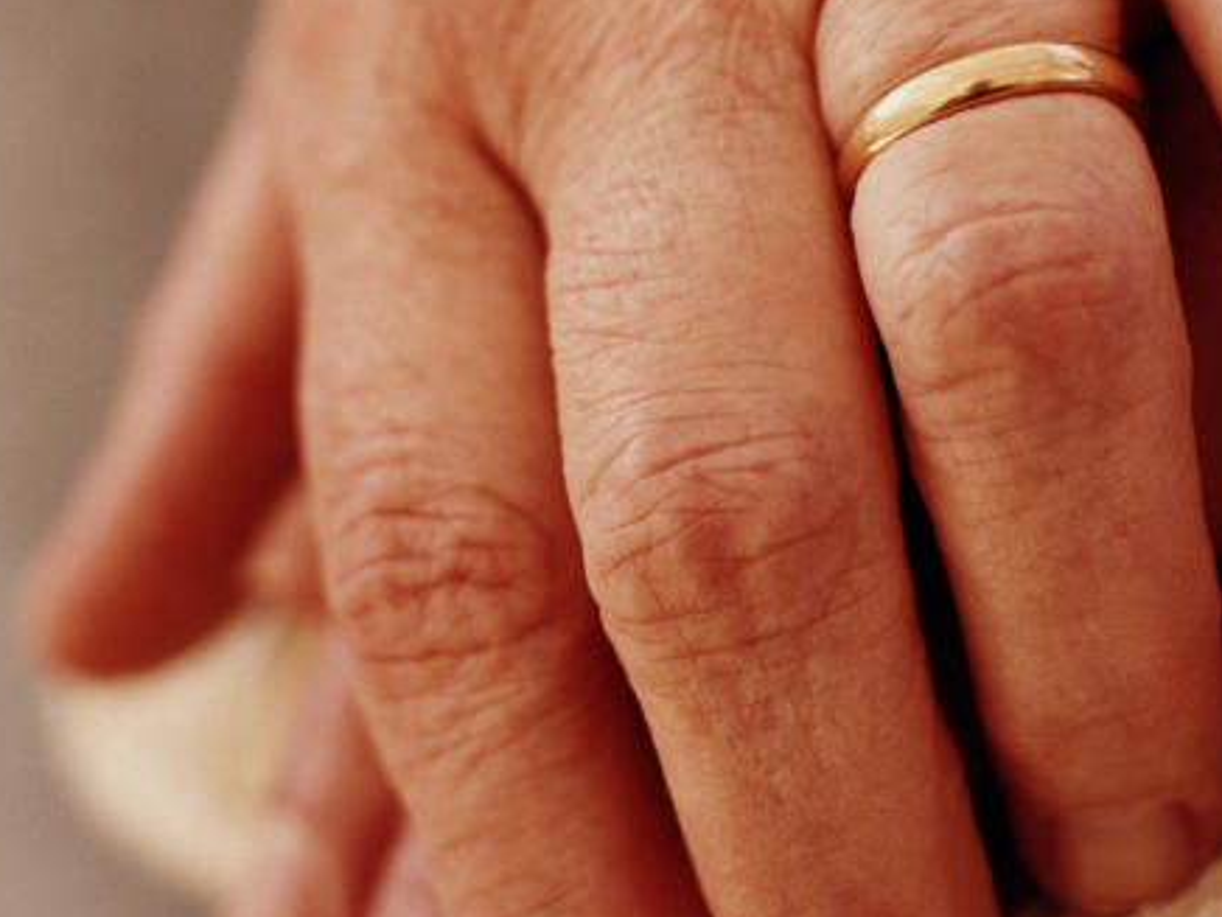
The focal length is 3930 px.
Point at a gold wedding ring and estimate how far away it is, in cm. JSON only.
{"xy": [976, 91], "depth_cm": 27.0}
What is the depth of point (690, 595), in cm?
26.4
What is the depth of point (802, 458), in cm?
26.4
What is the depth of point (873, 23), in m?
0.277
